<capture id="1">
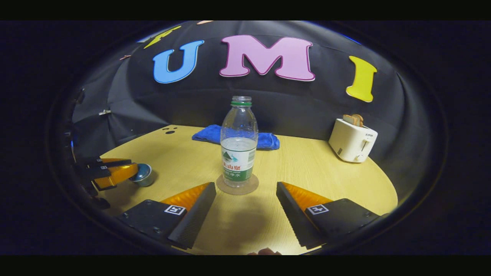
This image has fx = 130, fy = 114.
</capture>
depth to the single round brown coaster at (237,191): 0.215 meters
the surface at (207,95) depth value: 0.475 meters
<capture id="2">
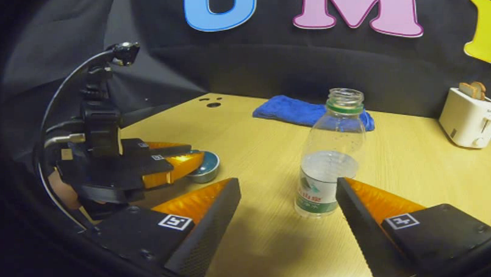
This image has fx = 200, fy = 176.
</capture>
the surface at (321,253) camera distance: 0.195 meters
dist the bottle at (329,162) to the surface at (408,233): 0.124 meters
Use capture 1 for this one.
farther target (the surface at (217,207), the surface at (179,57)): The surface at (179,57)
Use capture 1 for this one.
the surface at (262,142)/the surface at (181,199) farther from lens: The surface at (262,142)
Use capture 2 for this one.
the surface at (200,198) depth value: 0.130 meters
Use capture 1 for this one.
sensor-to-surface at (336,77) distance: 0.319 meters
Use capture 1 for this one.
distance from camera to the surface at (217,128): 0.482 meters
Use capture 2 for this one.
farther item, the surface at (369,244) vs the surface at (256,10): The surface at (256,10)
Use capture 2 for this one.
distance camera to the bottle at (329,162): 0.176 meters
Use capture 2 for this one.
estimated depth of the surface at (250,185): 0.345 meters
